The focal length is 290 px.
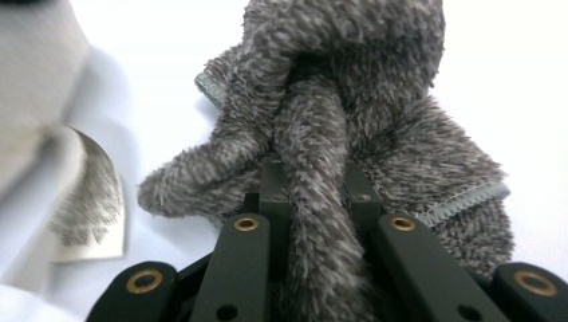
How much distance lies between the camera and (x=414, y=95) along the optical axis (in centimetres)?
11.1

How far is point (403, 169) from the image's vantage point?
0.113 meters

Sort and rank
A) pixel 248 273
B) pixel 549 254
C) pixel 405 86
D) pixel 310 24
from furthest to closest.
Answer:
pixel 549 254
pixel 405 86
pixel 310 24
pixel 248 273

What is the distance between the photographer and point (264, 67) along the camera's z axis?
0.305 ft

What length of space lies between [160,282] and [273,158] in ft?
0.189

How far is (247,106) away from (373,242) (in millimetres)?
62

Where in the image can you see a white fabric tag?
(90, 201)

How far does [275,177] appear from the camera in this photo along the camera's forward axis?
3.58 inches

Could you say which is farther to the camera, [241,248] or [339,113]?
[339,113]

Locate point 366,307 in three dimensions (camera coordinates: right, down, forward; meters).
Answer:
(0.018, 0.033, 0.064)

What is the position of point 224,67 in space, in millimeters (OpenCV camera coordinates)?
(-32, -51, 159)

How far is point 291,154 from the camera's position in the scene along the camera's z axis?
9.1 centimetres

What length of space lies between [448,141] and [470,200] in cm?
2.8

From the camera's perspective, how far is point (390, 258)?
0.063 meters

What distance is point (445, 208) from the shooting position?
99mm

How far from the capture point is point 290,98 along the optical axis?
105 mm

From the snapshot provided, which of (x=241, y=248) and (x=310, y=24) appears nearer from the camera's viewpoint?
(x=241, y=248)

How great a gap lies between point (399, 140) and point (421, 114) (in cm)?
1.6
